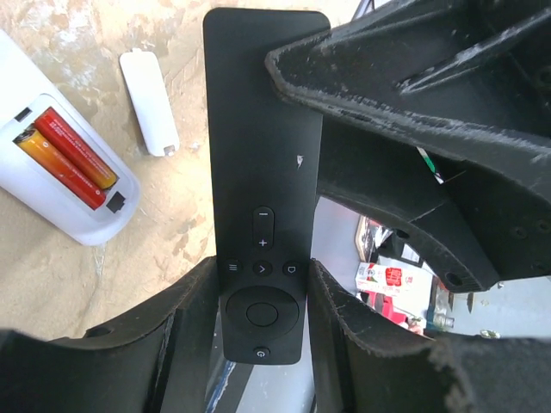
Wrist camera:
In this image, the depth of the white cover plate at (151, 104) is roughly 203mm.
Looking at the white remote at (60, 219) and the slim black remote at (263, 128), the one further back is the white remote.
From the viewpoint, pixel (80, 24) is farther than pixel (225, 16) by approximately 68mm.
